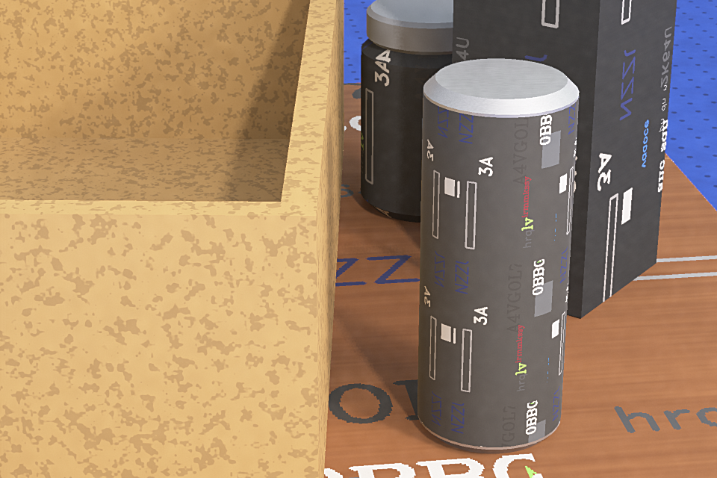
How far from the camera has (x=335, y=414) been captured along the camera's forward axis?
63.5 cm

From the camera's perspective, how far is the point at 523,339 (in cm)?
58.8

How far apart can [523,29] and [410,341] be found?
0.134 m

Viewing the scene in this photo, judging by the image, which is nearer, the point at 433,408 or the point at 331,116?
the point at 433,408

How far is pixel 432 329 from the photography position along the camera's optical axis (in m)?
0.598

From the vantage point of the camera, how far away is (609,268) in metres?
0.720

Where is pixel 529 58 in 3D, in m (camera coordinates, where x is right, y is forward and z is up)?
(0.069, 0.682, 0.073)

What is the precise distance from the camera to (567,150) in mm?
570

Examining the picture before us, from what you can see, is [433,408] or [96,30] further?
[96,30]

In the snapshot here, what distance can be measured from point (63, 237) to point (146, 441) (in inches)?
2.86

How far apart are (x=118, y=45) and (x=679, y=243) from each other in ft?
1.016

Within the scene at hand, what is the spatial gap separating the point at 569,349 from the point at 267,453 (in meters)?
0.192

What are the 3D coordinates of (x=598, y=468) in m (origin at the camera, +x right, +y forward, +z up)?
(0.085, 0.599, -0.081)

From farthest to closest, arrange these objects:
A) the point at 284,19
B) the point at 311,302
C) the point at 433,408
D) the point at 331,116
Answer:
the point at 284,19 > the point at 331,116 > the point at 433,408 > the point at 311,302

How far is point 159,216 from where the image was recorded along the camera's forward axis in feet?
1.644

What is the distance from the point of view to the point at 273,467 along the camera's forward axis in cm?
53.4

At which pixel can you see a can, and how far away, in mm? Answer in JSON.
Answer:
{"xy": [495, 252], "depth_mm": 573}

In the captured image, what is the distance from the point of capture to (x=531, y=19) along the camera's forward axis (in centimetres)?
67.6
